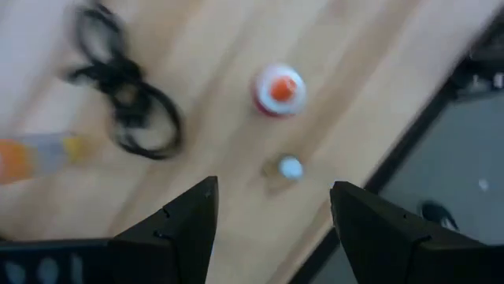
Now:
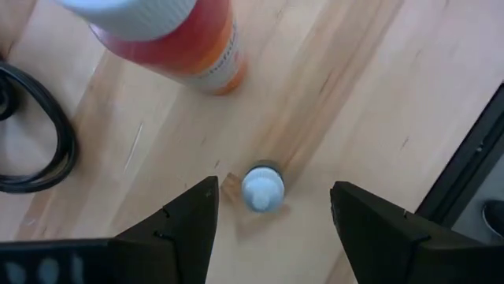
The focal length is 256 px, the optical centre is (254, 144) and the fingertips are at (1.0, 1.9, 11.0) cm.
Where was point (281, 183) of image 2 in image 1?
[300, 166]
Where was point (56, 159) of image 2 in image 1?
[171, 145]
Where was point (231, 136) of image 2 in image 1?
[271, 139]
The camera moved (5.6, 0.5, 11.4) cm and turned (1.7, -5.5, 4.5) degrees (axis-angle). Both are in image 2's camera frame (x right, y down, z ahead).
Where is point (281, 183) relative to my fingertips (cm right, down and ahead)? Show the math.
Match in image 1: (300, 166)
Lens distortion: small
With the camera's turn undone = (300, 166) rotated by (-1.7, 5.5, -4.5) degrees = (328, 170)
Shift in x = 328 - 281 = 47 px
Pixels from centre = 328 - 254 = 74 px
Depth = (focal length * move right - pixels from centre * move ahead) / shift = (256 * 5.6 - 74 * 11.4) / 47 = (1433.6 - 843.6) / 47 = 590 / 47 = 12.6 cm
Right of the camera = (x - centre x) * depth / focal length = (281 - 254) * 12.6 / 256 = 1.3 cm
Down from the camera = (y - centre y) * depth / focal length = (183 - 144) * 12.6 / 256 = 1.9 cm
From the fingertips = (right, down, depth) - fingertips = (1.3, 1.9, 12.6) - (1.0, 1.9, 11.0) = (0.3, 0.0, 1.6) cm
If I closed now, would that point be between the fingertips? maybe
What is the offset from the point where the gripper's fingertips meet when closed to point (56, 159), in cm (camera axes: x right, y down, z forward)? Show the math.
Match in image 1: (171, 145)
Lens distortion: small
With the camera's turn undone = (171, 145) rotated by (-1.7, 5.5, -4.5) degrees = (198, 158)
Shift in x = 198 - 56 = 142 px
Pixels from centre = 198 - 254 = -56 px
Depth = (focal length * move right - pixels from centre * move ahead) / shift = (256 * 5.6 - (-56) * 11.4) / 142 = (1433.6 - (-638.4)) / 142 = 2072 / 142 = 14.6 cm
Right of the camera ≈ -11.5 cm
Down from the camera ≈ 0.9 cm
From the fingertips = (right, down, depth) - fingertips = (-11.5, 0.9, 14.6) - (1.0, 1.9, 11.0) = (-12.5, -1.0, 3.6) cm
If I closed now, would that point be between the fingertips? no
